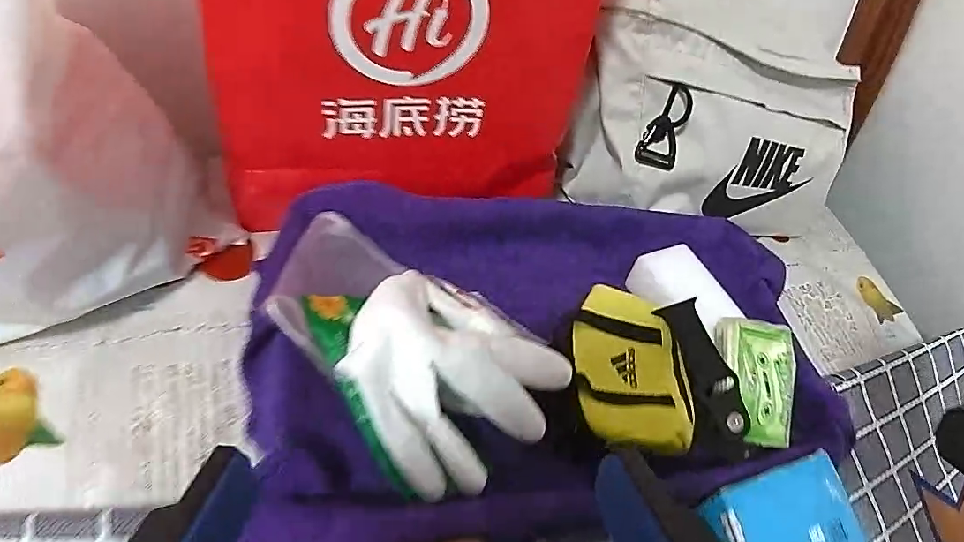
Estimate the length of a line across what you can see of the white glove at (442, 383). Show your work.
Actual size ~ 8.6 cm
Opposite edges: (391, 464), (490, 311)
Size in pixels = sqrt((490 - 391)**2 + (464 - 311)**2) = 182 px
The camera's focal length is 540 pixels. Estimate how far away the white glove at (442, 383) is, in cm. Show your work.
Distance = focal length * actual size / size in pixels = 540 * 8.6 / 182 = 25.5 cm
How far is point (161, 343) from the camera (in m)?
0.298
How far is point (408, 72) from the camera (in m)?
0.287
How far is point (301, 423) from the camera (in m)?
0.239
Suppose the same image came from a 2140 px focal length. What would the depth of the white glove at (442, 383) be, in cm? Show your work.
Distance = focal length * actual size / size in pixels = 2140 * 8.6 / 182 = 101.1 cm
